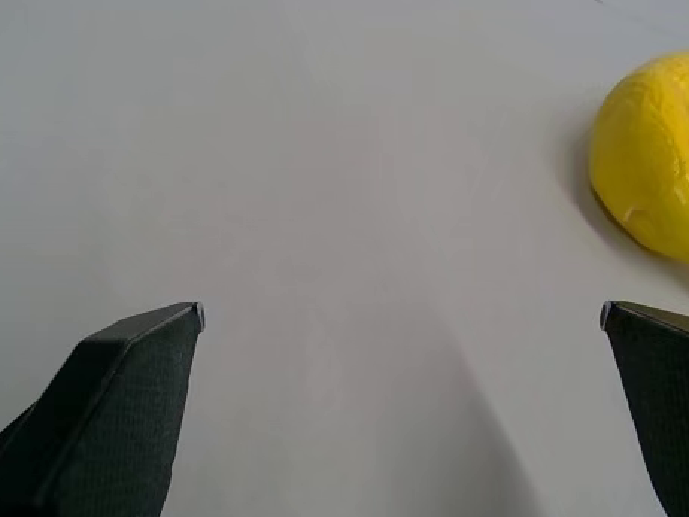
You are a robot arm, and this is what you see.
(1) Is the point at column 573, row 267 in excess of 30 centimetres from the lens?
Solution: no
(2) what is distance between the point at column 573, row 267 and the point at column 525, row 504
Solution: It comes to 9.3 centimetres.
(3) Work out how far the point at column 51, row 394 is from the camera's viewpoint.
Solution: 6.5 centimetres or so.
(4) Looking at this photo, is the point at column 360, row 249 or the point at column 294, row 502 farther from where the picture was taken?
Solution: The point at column 360, row 249 sits farther back.
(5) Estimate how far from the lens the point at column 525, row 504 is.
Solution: The depth is 13.1 centimetres.
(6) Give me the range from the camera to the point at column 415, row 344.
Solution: Maybe 16.0 centimetres.
